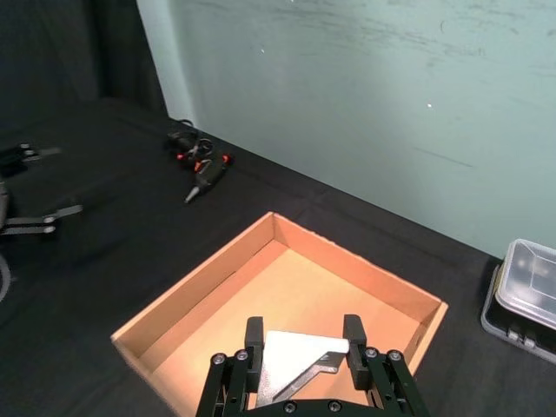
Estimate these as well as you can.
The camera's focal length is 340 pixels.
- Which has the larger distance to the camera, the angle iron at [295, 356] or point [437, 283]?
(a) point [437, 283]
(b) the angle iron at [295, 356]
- (a) point [437, 283]
